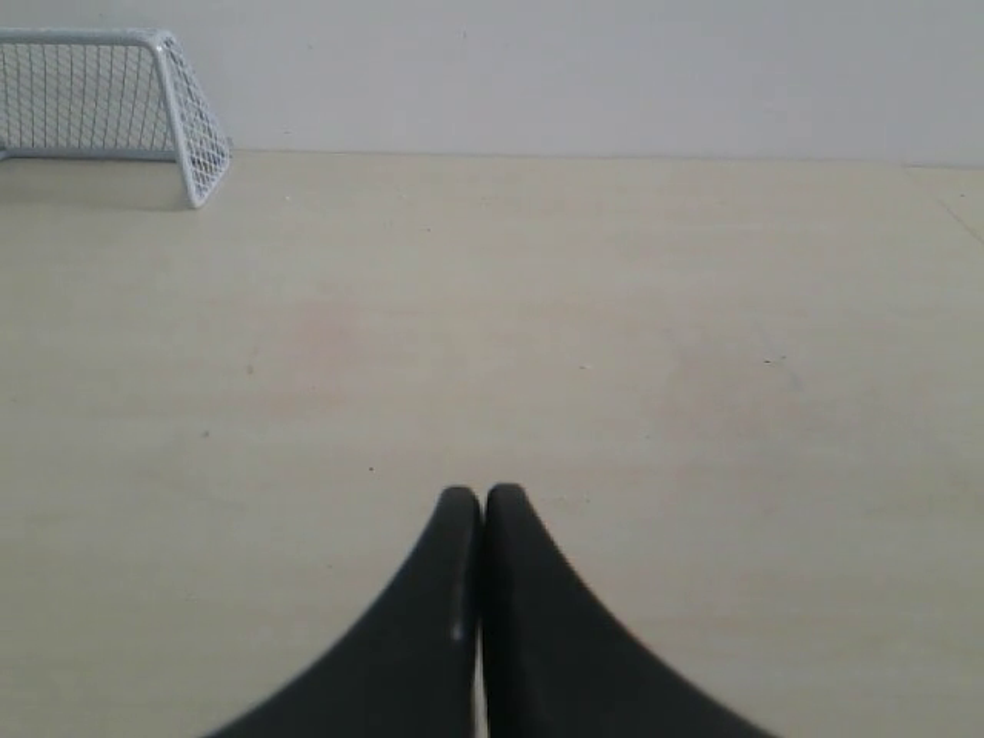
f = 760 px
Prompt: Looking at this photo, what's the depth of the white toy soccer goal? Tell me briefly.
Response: Close to 58.8 cm.

